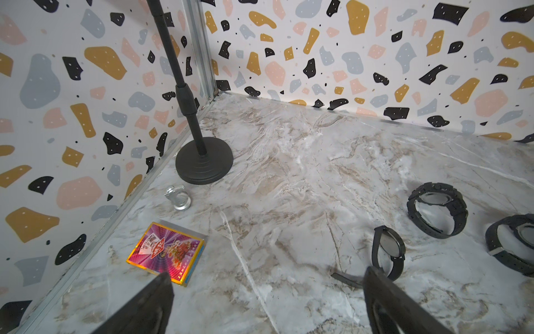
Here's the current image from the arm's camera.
Tell the distance of the fingers tips to the slim watch seen at x=388, y=251. Reply in plain English.
My estimate: 25.7 cm.
How should I move, left or right, to get my gripper in line with the card box seen at x=167, y=254? Reply in plain English.
From what I can see, left.
Do we move right or left to line up with the black stand seen at x=204, y=165? Reply in plain English.
Confirmed: left.
